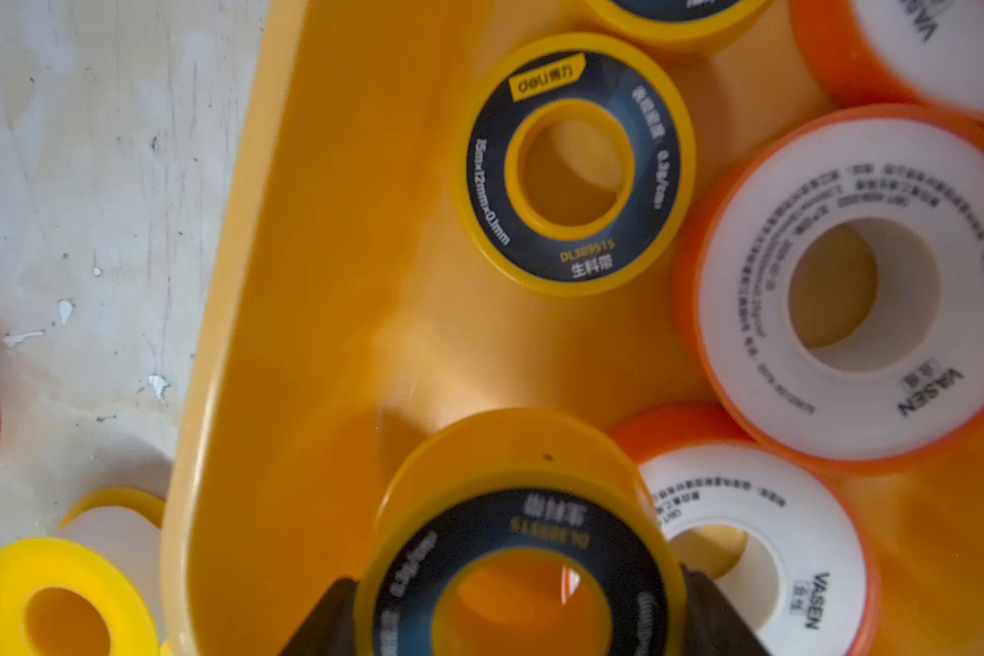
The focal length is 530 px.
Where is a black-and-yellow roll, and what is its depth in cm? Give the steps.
Location: (583, 82)
Edges: (465, 149), (694, 180)
Span in pixels = √((694 - 465)² + (180 - 149)²) = 231 px
Real span ≈ 5.3 cm
Depth = focal length × real span / span in pixels = 530 × 5.3 / 231 = 12.2 cm
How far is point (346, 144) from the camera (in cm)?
9.9
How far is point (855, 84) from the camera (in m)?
0.119
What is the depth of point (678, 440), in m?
0.124
